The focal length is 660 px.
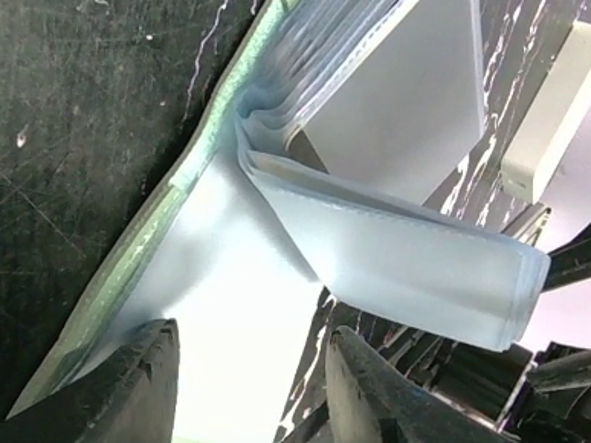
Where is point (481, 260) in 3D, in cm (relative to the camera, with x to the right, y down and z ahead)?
(3.8, 0.8, 13.7)

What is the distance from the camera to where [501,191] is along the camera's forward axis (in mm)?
462

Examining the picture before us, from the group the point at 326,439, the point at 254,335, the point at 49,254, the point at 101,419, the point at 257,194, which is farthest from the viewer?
the point at 326,439

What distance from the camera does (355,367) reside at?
111 millimetres

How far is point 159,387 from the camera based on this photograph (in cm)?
12.2

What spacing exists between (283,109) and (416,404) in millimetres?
65

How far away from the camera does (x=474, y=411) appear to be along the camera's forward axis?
48.3cm

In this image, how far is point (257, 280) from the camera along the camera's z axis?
17.6cm

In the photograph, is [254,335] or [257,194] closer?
[257,194]

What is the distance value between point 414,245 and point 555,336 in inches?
27.82

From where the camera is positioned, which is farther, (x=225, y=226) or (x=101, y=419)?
(x=225, y=226)

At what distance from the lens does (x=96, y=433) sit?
0.265 ft

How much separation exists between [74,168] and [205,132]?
0.032 metres

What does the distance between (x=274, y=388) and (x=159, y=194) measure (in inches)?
4.37

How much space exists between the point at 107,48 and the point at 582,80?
1.226 feet

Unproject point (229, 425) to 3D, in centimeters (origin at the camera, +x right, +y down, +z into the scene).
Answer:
(-2.0, 6.3, 20.1)

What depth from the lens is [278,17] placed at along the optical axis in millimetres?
136

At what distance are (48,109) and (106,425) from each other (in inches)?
1.86

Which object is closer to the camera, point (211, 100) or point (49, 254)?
point (49, 254)

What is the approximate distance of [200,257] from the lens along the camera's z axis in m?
0.148

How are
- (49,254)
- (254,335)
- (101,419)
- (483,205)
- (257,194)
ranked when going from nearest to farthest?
1. (101,419)
2. (49,254)
3. (257,194)
4. (254,335)
5. (483,205)

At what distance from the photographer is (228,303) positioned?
16.8cm

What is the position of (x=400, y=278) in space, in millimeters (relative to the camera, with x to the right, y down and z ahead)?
(24, 13, 151)
